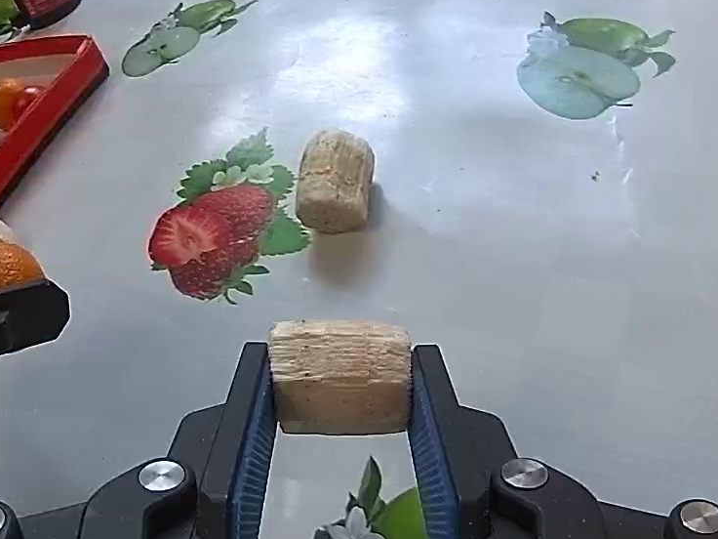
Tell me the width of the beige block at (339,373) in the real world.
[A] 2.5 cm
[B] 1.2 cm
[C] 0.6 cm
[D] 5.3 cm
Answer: A
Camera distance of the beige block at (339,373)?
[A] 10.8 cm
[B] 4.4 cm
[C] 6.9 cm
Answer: A
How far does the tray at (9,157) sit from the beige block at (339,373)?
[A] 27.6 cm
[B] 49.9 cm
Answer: A
